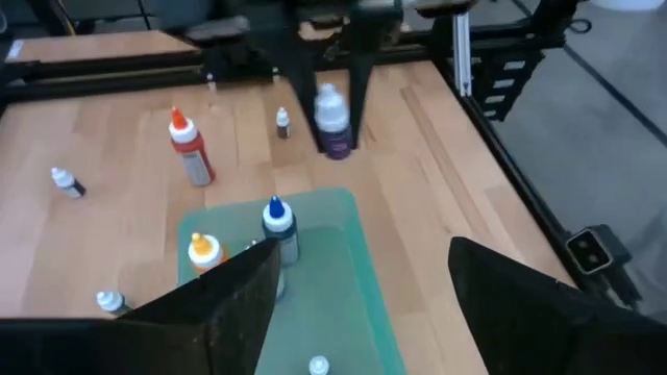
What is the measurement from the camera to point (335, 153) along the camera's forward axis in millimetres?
204

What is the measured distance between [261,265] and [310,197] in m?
0.29

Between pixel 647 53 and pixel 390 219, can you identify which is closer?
pixel 390 219

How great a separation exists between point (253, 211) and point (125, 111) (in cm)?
32.6

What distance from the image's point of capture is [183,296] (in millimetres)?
63

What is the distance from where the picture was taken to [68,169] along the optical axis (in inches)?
18.12

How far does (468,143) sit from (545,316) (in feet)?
1.65

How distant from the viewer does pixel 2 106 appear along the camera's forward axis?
51.6 centimetres

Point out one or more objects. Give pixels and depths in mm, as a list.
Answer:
- orange cap [179, 120]: 376 mm

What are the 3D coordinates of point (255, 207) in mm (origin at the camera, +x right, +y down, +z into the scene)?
(-88, 18, 368)

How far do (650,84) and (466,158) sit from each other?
7.985 feet

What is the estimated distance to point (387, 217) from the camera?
0.44m

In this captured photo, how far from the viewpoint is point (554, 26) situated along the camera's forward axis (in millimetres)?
652

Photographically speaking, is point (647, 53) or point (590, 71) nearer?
point (590, 71)

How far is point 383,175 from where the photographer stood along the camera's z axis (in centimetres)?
48.1

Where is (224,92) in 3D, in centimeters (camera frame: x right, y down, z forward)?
(-18.9, -16.6, 56.6)

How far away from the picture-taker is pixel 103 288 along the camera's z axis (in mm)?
369

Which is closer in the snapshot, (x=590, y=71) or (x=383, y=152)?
(x=383, y=152)
